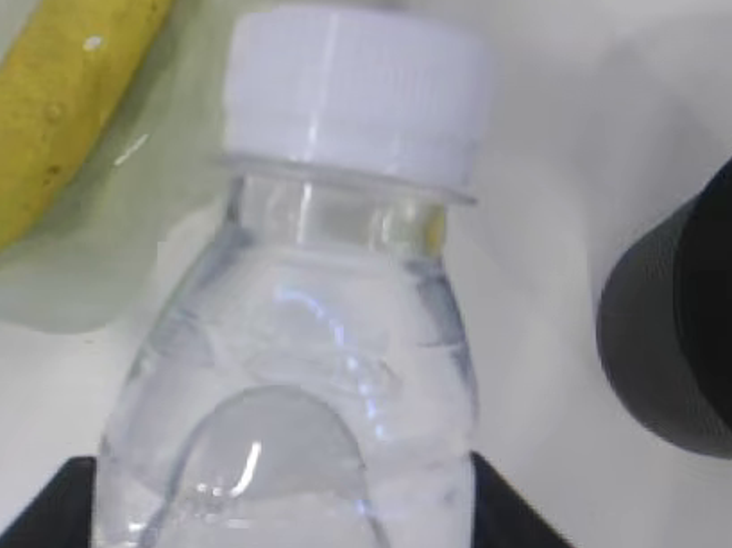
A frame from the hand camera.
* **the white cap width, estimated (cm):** 1.7
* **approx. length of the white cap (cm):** 3.1
